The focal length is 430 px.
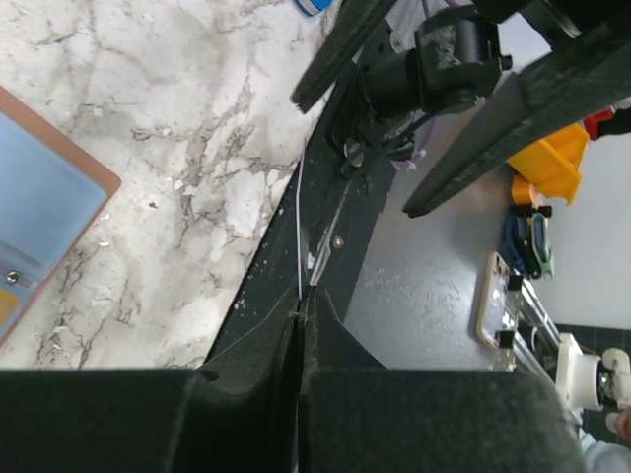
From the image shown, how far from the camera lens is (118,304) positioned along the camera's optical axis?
27.2cm

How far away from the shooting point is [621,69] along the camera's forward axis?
107mm

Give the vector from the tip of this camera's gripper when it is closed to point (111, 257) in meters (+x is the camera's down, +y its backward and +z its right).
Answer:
(-0.007, -0.121, -0.124)

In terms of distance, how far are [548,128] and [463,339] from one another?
0.55m

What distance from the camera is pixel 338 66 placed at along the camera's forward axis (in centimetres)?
12.6

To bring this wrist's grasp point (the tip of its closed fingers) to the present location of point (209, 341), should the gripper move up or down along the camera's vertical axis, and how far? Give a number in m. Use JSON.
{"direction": "down", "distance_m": 0.058}

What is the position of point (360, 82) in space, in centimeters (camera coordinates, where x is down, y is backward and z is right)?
(-16.5, -45.8, 4.8)

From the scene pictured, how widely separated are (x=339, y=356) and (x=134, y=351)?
0.765ft

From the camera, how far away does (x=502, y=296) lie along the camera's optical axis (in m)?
0.71

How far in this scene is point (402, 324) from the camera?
19.84 inches

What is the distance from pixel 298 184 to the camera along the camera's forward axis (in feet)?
1.30

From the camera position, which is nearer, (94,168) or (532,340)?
(94,168)

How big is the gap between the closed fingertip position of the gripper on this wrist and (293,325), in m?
0.04

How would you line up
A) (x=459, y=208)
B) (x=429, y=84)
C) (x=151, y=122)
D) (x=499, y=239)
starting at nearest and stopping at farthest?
(x=151, y=122), (x=429, y=84), (x=459, y=208), (x=499, y=239)

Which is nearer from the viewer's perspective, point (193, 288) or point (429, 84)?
point (193, 288)

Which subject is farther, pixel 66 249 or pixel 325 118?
pixel 325 118

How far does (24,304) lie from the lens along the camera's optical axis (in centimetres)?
22.7

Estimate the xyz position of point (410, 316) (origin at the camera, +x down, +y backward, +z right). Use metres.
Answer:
(0.098, -0.518, 0.116)

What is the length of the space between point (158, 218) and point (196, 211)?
0.03 metres

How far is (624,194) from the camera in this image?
7.148ft

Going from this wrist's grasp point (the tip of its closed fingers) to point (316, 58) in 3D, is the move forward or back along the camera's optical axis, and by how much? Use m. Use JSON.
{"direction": "back", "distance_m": 0.024}

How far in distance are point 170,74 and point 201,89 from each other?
2.6 cm

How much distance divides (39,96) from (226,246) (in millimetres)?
153

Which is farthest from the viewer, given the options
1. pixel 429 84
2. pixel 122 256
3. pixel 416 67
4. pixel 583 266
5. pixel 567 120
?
pixel 583 266

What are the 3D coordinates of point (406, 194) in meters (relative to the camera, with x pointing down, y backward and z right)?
(-0.052, -0.529, 0.113)

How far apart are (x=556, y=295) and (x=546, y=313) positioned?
154.3 centimetres

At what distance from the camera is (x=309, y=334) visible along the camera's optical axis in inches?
3.84
